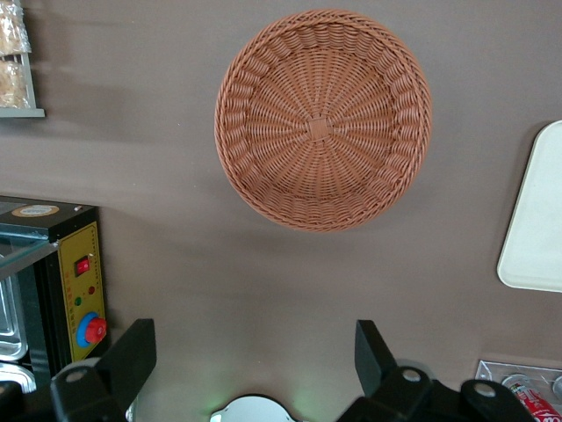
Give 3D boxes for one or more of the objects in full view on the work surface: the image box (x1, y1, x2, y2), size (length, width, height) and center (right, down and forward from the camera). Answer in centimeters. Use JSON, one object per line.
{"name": "round wicker basket", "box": [215, 10, 431, 231], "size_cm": [28.2, 27.9, 6.0], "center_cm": [5.5, -11.7, 48.6]}

